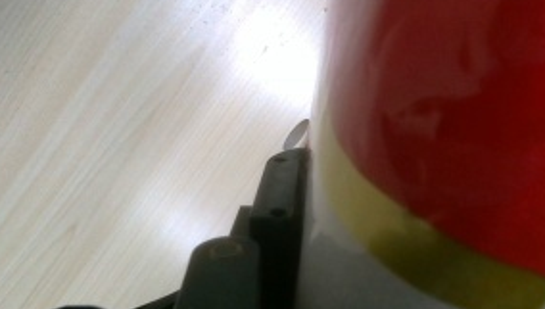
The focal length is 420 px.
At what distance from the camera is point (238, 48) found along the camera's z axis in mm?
323

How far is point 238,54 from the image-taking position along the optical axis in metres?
0.327

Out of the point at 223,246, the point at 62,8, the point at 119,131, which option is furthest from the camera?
the point at 119,131

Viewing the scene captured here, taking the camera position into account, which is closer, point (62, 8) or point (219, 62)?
point (62, 8)

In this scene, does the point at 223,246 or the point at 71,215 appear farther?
the point at 71,215

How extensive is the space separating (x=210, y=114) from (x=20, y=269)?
0.559 ft

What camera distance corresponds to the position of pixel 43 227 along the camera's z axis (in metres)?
0.293

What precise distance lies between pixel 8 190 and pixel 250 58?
0.183 metres

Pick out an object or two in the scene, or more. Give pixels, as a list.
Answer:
- bag (526, 118)

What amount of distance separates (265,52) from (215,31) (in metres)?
0.060

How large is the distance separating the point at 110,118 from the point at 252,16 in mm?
122

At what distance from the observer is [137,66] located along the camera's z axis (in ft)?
0.835

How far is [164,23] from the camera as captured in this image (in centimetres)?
24.8

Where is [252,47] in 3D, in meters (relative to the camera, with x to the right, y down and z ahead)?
(-0.015, -0.084, 0.331)

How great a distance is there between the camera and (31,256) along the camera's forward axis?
0.305 m

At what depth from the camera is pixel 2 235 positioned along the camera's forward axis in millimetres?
269

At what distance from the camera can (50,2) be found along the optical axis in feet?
0.621

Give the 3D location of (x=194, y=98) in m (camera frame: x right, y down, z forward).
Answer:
(-0.057, -0.042, 0.324)
